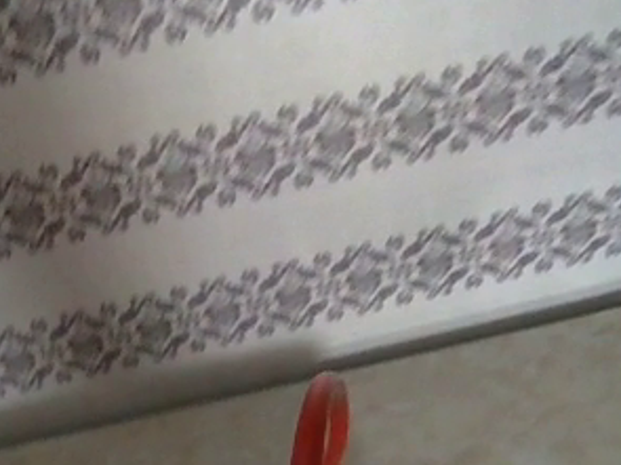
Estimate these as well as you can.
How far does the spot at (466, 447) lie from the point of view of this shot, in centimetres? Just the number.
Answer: 61.2
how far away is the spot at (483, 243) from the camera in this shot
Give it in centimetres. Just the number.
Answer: 67.7
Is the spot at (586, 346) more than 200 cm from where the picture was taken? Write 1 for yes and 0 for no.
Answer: 0
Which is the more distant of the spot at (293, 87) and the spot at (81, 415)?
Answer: spot at (81, 415)
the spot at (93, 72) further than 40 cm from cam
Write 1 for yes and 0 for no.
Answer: 1
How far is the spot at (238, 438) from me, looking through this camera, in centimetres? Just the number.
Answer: 65.9
